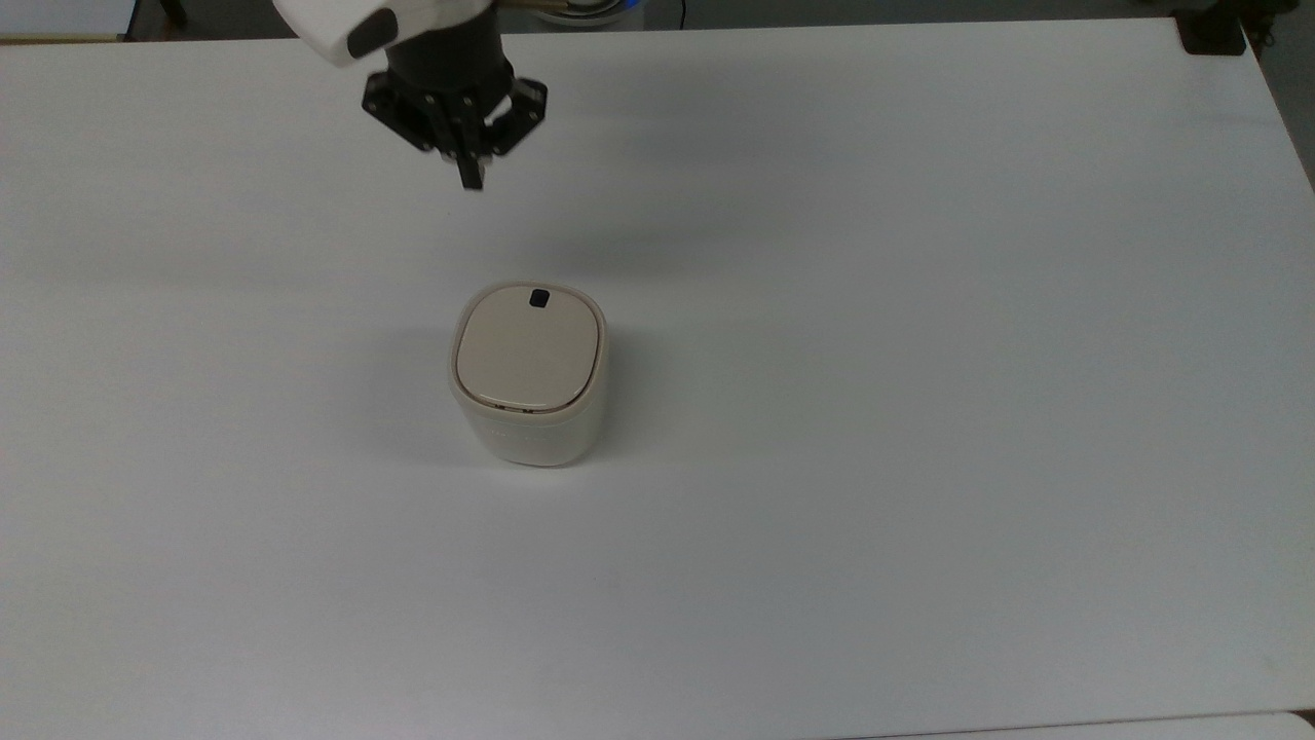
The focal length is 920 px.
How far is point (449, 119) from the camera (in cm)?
63.8
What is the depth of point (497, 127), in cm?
66.2
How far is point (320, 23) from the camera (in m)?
0.492
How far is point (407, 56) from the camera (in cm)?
55.7
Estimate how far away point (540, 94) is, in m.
0.631
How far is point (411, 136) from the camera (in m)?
0.652
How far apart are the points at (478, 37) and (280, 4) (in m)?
0.111
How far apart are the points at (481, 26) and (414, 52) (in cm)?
4.3
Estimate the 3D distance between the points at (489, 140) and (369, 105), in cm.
8.5
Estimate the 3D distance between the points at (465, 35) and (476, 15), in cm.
1.4
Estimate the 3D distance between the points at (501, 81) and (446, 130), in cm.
6.0
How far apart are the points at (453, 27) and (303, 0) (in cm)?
8.5
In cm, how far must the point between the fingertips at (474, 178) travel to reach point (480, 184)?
1.2
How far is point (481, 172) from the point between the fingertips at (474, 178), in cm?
1.9
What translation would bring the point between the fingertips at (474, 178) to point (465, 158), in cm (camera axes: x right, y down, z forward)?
0.0, -0.9, -2.8
